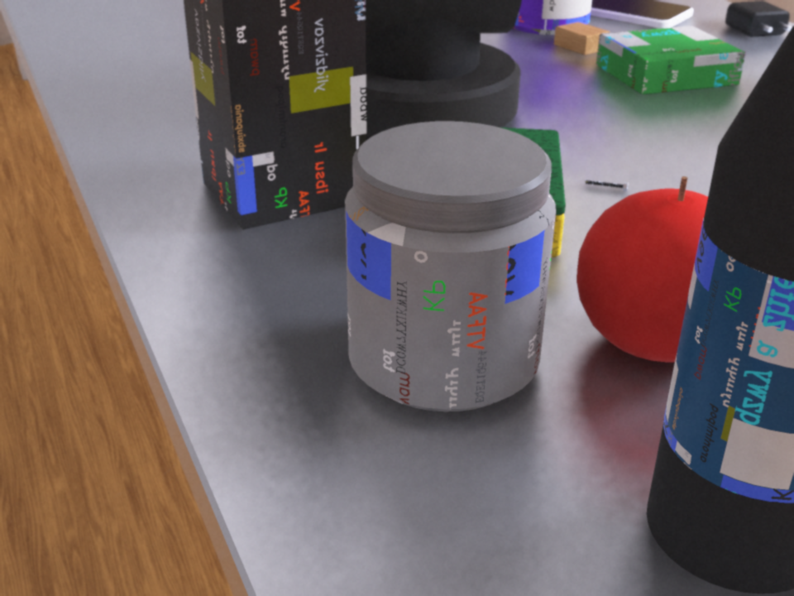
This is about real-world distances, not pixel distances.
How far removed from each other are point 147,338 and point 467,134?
172 millimetres

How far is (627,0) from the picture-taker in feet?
3.039

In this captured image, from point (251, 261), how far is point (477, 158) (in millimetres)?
171

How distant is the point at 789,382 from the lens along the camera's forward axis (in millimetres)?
262

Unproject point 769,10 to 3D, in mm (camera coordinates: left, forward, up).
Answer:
(-335, 845, 258)

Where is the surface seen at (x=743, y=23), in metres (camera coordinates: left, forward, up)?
(-0.313, 0.849, 0.248)

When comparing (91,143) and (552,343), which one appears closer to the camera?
(552,343)

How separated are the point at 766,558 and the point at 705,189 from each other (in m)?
0.318

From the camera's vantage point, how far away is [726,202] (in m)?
0.257

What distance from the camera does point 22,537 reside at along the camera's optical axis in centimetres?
114.6

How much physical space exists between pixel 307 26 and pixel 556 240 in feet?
0.555

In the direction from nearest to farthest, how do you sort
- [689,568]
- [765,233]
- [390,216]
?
[765,233], [689,568], [390,216]

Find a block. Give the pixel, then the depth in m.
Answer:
(578, 37), 0.798 m

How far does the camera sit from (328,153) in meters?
0.523

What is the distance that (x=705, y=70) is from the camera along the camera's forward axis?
720 mm

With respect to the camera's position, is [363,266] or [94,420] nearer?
[363,266]

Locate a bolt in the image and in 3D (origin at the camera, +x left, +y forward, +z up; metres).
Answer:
(609, 185), at (-0.129, 0.568, 0.068)

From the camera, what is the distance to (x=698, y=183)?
1.895 feet

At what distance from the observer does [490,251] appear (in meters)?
0.341
